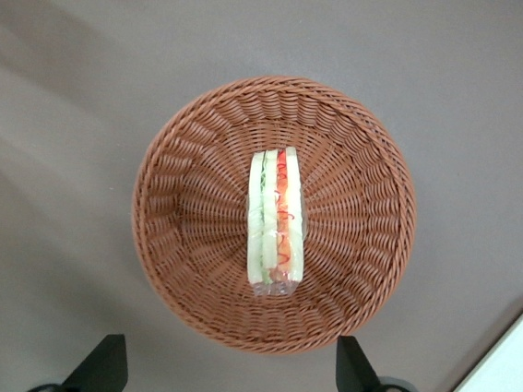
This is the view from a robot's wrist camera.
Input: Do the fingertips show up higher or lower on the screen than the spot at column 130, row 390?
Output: In the photo, the fingertips appear higher than the spot at column 130, row 390.
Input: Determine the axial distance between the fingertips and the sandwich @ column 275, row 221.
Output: Close to 16.8cm.
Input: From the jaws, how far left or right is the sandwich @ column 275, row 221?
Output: For the sandwich @ column 275, row 221: 2.6cm to the right.
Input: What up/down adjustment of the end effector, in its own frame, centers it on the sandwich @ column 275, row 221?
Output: 2.9cm up in the tool frame.
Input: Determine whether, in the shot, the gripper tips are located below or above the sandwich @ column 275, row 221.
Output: The gripper tips appear below the sandwich @ column 275, row 221 in the shot.
